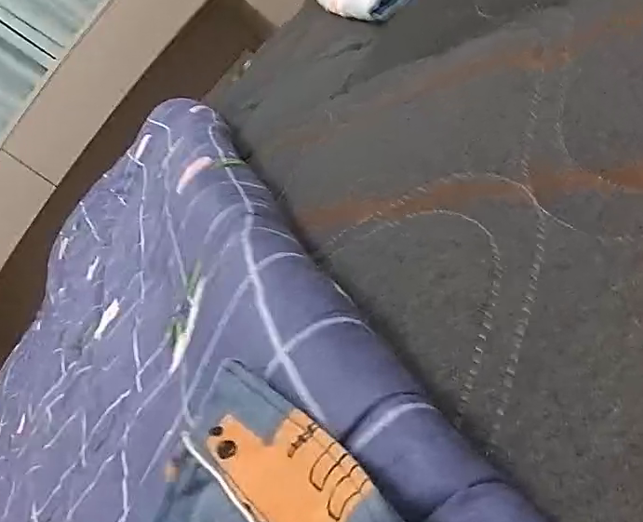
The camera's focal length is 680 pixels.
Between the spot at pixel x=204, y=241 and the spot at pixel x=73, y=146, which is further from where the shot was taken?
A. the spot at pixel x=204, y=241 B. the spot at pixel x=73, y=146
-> B. the spot at pixel x=73, y=146
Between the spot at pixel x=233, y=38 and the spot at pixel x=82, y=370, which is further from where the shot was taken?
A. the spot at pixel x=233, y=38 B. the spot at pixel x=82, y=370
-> A. the spot at pixel x=233, y=38
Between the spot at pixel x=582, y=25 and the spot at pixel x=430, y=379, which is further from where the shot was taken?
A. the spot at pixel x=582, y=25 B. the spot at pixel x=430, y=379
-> A. the spot at pixel x=582, y=25
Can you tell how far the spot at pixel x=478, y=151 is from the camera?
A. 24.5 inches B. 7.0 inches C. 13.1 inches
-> C. 13.1 inches
